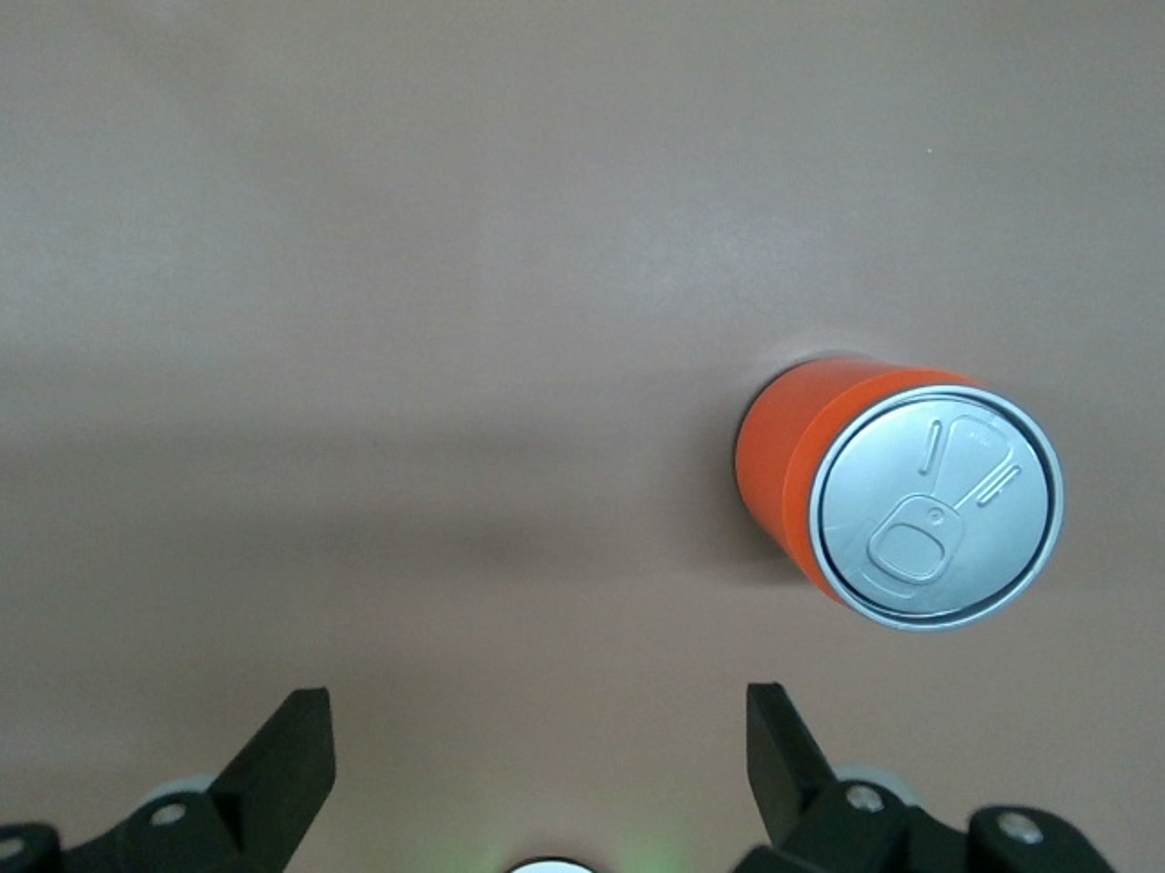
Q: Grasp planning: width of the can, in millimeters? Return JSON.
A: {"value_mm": 162}
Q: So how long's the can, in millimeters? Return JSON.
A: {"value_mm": 244}
